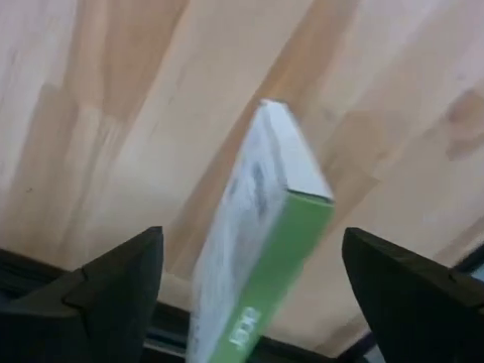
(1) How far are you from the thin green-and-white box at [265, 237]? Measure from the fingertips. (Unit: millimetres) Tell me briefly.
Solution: approx 15 mm
